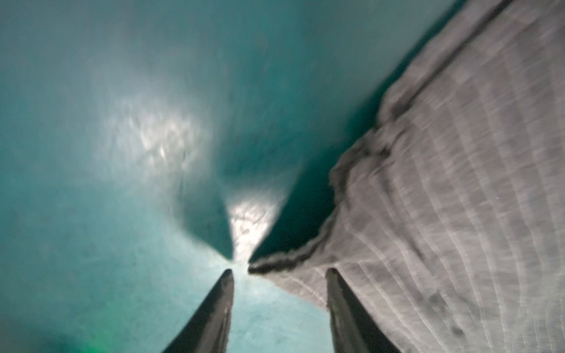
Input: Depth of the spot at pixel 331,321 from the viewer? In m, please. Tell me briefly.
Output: About 0.089 metres.
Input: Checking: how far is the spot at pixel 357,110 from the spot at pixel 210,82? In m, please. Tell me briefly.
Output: approx 0.057 metres
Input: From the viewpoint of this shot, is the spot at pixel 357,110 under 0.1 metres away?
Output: Yes.
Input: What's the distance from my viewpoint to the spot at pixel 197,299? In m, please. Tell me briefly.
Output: 0.111 metres or so.
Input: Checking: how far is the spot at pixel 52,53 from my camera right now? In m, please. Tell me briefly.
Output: It's about 0.060 metres away.
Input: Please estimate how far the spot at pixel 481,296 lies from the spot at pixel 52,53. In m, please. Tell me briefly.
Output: About 0.248 metres, straight-line.
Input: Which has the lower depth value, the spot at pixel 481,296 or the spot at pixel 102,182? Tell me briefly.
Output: It's the spot at pixel 102,182.
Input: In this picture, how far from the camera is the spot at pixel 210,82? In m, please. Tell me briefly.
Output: 0.069 metres.
